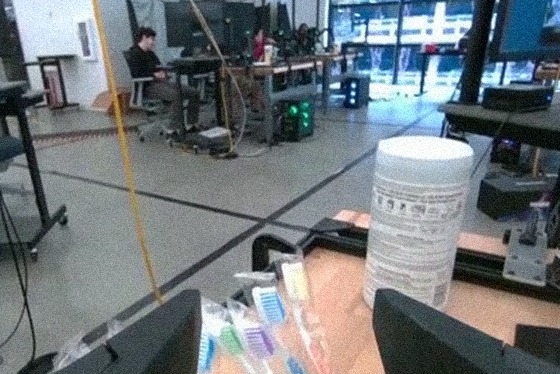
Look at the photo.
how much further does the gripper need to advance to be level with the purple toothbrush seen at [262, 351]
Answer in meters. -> 0.141 meters along the approach axis.
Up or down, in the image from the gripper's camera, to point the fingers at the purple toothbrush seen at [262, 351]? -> Go down to aim at the purple toothbrush seen at [262, 351].
